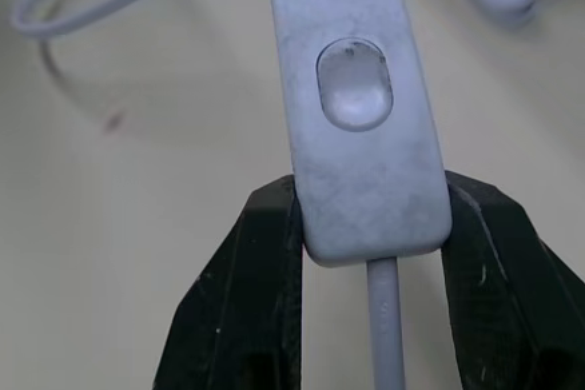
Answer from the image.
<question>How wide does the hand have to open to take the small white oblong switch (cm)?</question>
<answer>1.2 cm</answer>
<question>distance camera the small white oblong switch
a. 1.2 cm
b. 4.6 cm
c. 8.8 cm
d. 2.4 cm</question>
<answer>c</answer>
